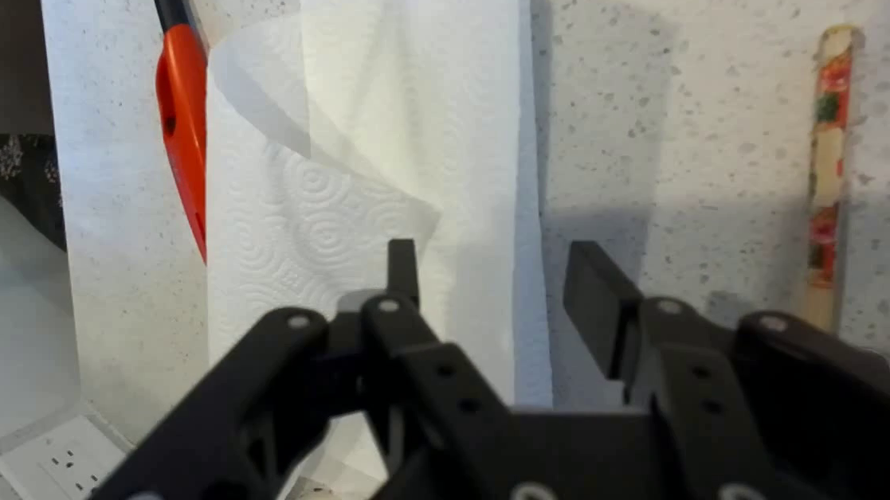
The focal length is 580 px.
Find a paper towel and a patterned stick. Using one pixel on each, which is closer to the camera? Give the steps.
Paper towel: pixel (370, 124), depth ~ 25.7 cm
Patterned stick: pixel (838, 37), depth ~ 16.3 cm
Comparison: 16.3 < 25.7
Closer: patterned stick
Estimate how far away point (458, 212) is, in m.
0.233
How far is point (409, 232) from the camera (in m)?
0.239
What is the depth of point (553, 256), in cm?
23.8
